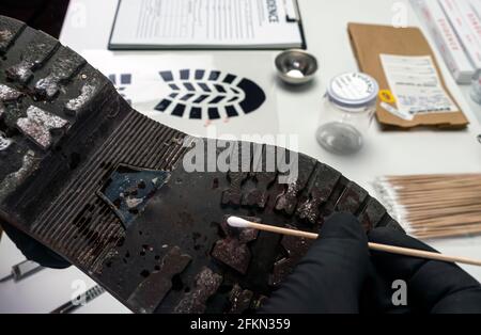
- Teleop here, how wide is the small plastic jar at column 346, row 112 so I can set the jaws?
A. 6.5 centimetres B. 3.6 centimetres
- A. 6.5 centimetres
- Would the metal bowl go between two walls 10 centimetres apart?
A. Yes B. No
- A. Yes
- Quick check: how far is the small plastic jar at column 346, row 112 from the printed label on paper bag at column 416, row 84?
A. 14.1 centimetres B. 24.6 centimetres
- A. 14.1 centimetres
